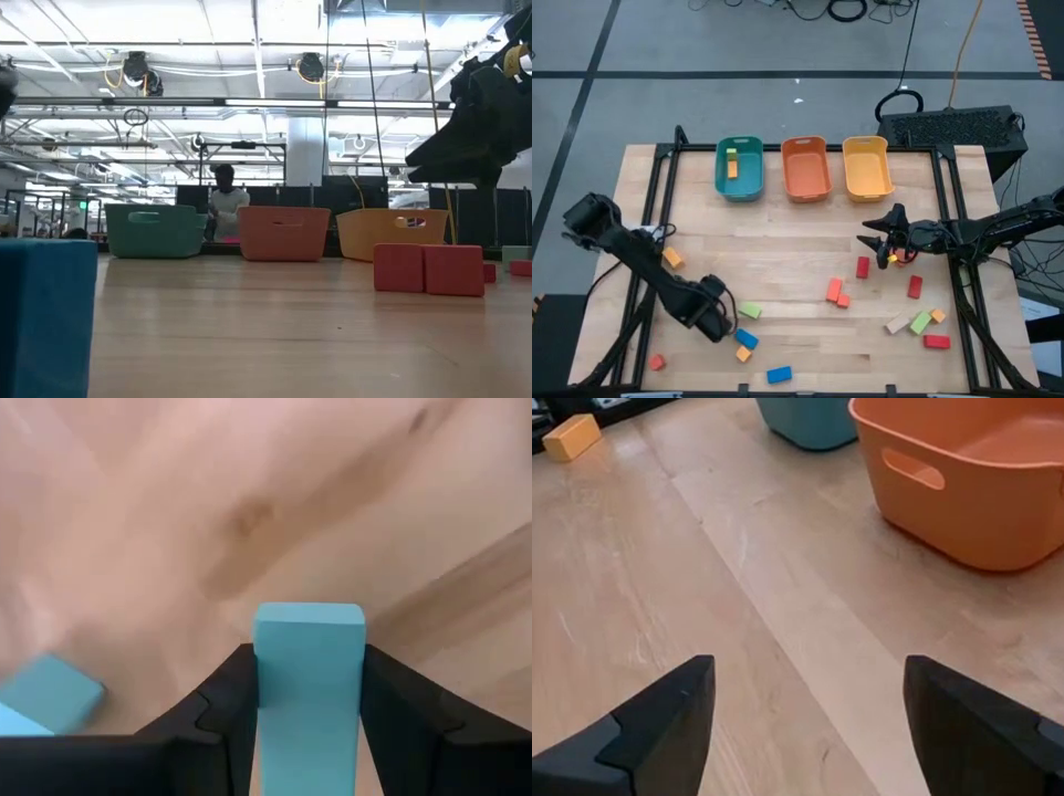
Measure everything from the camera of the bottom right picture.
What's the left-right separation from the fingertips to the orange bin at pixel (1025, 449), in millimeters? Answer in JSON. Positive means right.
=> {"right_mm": 185}
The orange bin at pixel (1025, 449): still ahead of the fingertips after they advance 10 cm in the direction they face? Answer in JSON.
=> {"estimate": true}
